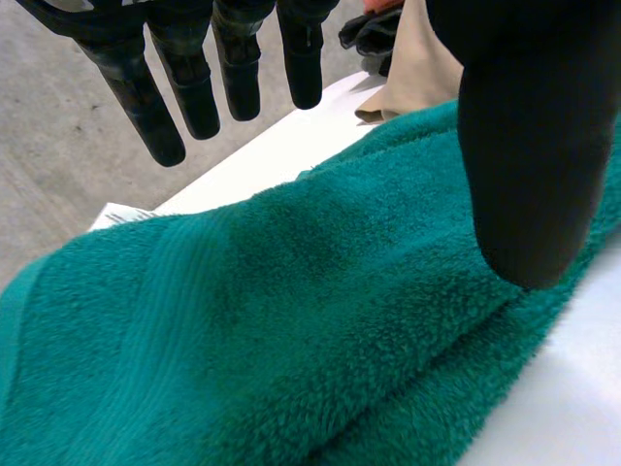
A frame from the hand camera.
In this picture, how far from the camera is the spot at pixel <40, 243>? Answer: 19.8 inches
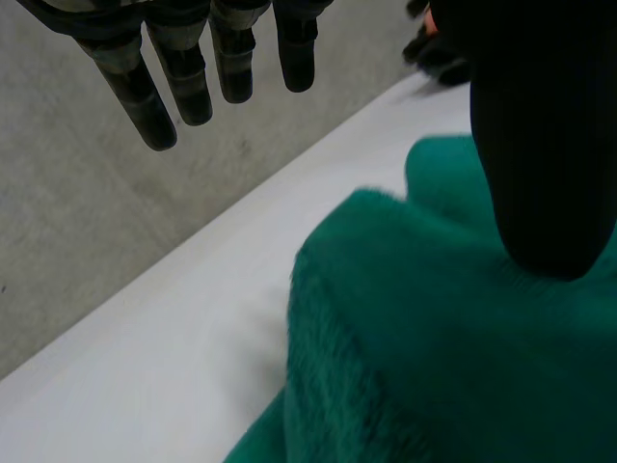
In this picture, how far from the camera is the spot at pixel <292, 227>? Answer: 16.2 inches
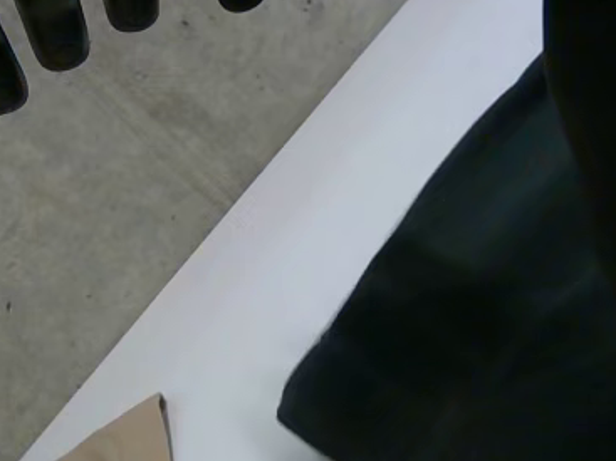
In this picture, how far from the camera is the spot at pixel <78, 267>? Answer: 23.6 inches
